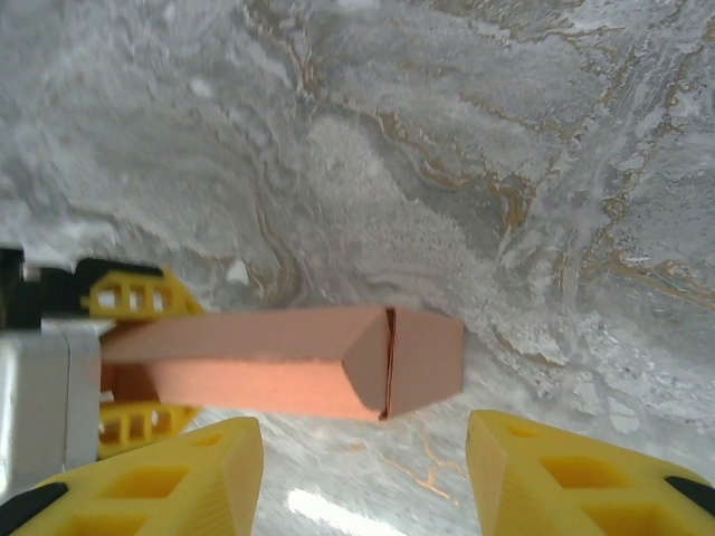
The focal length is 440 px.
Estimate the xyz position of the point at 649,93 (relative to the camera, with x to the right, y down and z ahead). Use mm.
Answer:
(150, -91, 223)

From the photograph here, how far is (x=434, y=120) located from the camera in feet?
0.905

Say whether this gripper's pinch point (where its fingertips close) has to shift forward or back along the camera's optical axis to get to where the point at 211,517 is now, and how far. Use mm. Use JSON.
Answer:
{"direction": "back", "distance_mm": 28}

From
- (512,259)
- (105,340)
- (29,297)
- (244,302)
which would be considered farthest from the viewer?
(244,302)

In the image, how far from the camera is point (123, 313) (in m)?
0.196

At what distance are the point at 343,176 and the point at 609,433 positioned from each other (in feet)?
0.701

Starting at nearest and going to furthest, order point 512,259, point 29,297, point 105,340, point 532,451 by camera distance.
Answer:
point 532,451 → point 29,297 → point 105,340 → point 512,259

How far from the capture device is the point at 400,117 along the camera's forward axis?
287mm

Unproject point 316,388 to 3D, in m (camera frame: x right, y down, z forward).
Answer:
(-0.013, 0.037, 0.135)

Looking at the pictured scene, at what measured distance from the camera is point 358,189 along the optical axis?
29.3cm

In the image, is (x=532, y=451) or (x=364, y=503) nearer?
(x=532, y=451)

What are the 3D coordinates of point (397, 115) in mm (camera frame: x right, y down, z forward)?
(25, -102, 289)

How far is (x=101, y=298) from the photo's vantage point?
19.1cm

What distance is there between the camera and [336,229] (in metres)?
0.295

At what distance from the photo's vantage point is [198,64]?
392 mm

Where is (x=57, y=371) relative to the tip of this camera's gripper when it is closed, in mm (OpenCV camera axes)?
(-86, -6, 28)

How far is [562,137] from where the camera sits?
239 mm

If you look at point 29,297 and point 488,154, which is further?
point 488,154

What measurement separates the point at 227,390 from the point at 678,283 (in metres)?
0.207

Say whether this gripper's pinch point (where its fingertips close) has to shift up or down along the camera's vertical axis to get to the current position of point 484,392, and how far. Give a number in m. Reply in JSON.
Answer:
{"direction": "down", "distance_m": 0.031}

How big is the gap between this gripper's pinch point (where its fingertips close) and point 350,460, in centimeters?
18.6

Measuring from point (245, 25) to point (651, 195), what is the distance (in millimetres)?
338

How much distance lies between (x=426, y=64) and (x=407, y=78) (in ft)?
0.049

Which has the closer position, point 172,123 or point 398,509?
point 398,509

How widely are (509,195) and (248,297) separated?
19.2 cm

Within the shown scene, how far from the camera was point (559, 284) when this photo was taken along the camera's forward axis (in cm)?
22.7

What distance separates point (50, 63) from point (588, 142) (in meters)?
0.596
